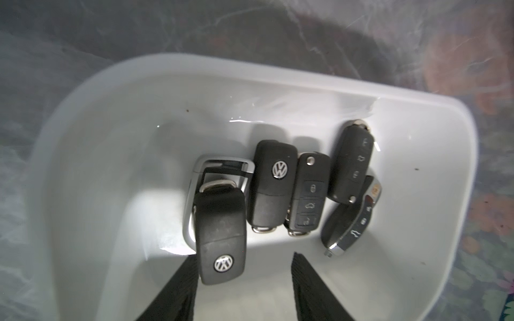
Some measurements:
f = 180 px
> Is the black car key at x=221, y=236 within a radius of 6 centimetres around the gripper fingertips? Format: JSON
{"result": true}
